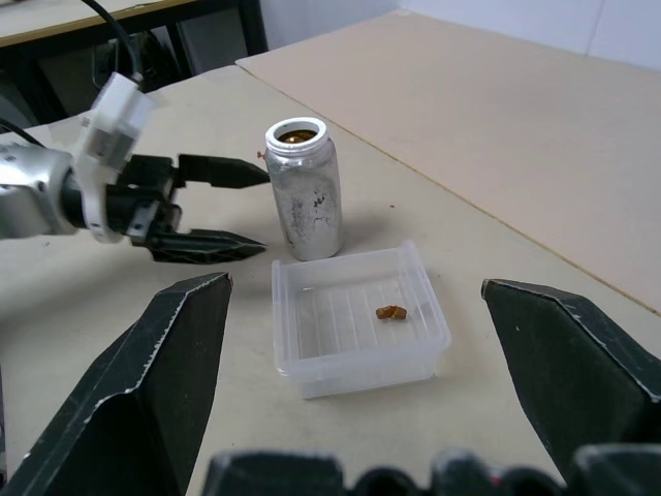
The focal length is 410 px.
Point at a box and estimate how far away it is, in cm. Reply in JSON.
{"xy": [326, 286], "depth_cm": 32.1}
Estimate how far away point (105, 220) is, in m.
0.279
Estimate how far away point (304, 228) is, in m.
0.324
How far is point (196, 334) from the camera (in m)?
0.079
